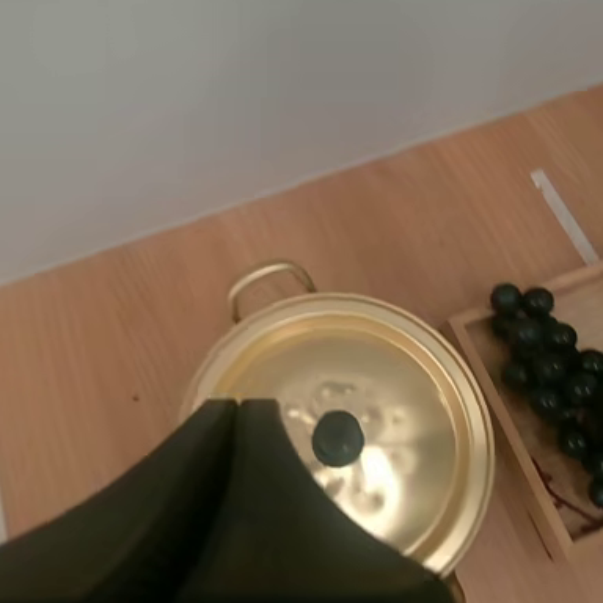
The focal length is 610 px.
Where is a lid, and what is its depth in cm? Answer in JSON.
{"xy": [383, 409], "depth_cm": 33.5}
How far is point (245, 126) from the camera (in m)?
0.395
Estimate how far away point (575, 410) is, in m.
0.374
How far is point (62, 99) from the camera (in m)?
0.314
